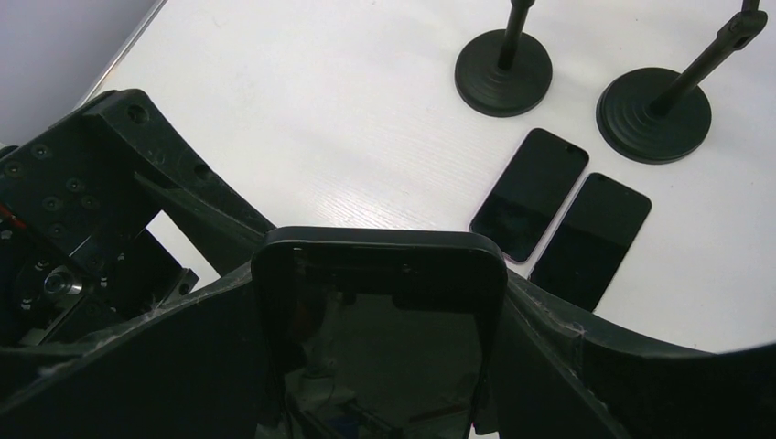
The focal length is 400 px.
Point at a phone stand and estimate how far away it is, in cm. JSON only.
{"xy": [502, 64], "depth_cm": 45.0}
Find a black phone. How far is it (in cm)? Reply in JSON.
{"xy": [381, 299], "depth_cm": 10.9}
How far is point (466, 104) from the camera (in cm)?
46.9
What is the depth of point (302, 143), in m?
0.48
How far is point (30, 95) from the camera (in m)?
0.53
